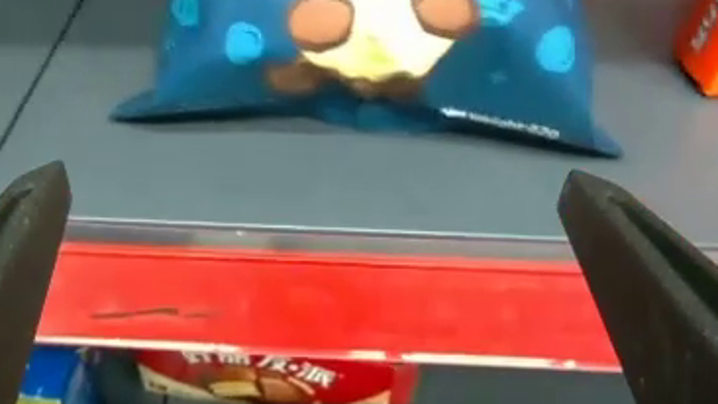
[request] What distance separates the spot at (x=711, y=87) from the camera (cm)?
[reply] 30.8 centimetres.
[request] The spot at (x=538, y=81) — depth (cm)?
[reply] 24.5 centimetres.
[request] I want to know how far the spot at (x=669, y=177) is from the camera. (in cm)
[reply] 27.0 centimetres.
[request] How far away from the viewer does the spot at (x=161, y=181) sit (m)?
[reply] 0.244 metres.
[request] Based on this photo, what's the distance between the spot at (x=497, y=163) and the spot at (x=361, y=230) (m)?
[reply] 0.069 metres.
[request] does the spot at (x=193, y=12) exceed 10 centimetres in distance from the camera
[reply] Yes.
